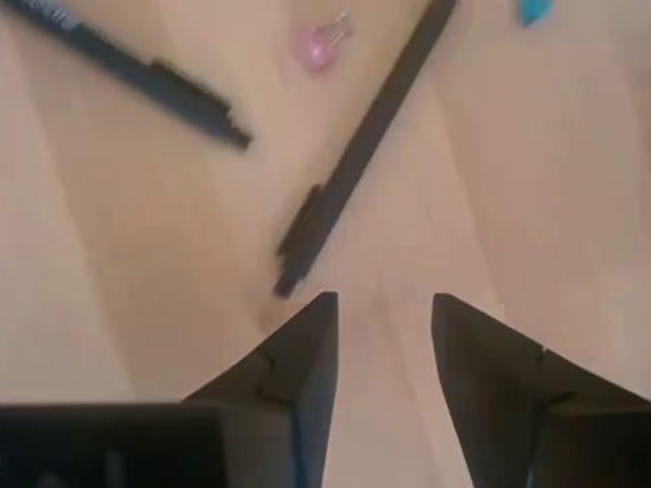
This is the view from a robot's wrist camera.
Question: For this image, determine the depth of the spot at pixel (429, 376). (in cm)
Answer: The range from the camera to the spot at pixel (429, 376) is 17.0 centimeters.

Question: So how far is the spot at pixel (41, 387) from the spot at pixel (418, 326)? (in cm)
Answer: The spot at pixel (418, 326) lies at a distance from the spot at pixel (41, 387) of about 13.2 centimeters.

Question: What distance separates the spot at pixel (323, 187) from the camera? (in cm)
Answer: Measured from the camera, the spot at pixel (323, 187) is 16.6 centimeters away.

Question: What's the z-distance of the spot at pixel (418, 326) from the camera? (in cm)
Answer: Along the camera's viewing axis, the spot at pixel (418, 326) is 17.0 centimeters out.

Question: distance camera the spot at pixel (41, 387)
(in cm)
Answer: The camera is separated from the spot at pixel (41, 387) by 14.9 centimeters.

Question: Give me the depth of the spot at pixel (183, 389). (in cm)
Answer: From the lens, the spot at pixel (183, 389) is about 15.6 centimeters away.

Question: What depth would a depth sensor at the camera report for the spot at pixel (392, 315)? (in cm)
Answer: Seen from the camera, the spot at pixel (392, 315) lies at a depth of 16.9 centimeters.

